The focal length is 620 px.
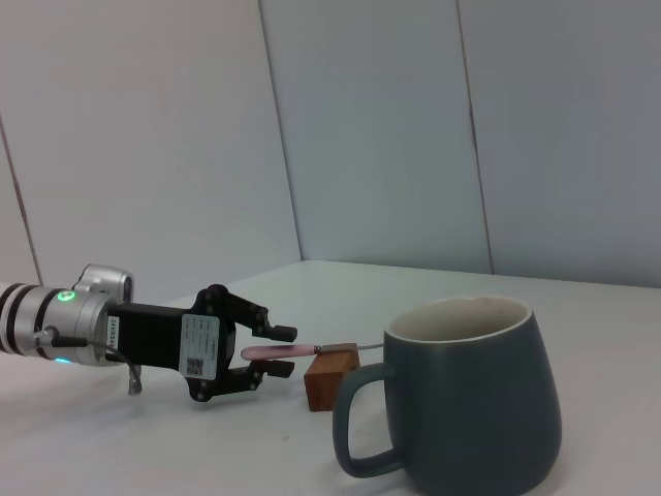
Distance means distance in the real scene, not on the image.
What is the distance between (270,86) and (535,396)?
821 millimetres

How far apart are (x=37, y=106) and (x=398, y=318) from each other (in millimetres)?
665

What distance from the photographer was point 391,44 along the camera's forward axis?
2.696 feet

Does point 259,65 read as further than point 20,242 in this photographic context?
Yes

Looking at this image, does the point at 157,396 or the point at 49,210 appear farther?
the point at 49,210

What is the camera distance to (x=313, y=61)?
3.108 ft

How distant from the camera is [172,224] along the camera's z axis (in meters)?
0.956

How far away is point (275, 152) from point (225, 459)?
2.290 feet

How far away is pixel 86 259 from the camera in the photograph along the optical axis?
34.70 inches

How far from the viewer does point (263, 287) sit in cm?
94.6

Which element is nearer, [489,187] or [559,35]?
[559,35]

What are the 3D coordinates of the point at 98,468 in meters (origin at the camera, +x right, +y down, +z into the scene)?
(-0.170, 0.156, 0.450)

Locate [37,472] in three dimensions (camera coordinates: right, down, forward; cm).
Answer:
(-21.9, 16.3, 46.1)

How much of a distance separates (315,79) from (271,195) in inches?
8.41

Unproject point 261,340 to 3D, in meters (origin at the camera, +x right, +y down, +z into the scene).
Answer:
(-0.083, 0.100, 0.687)

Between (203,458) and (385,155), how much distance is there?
55.0cm

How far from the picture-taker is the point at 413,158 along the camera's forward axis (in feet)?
2.774

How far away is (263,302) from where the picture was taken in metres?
0.856

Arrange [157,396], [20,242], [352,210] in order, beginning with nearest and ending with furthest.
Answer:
1. [157,396]
2. [20,242]
3. [352,210]

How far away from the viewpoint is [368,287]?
2.748ft

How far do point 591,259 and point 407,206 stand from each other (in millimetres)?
272

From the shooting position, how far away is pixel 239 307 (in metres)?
0.513

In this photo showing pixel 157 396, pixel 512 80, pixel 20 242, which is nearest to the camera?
pixel 157 396
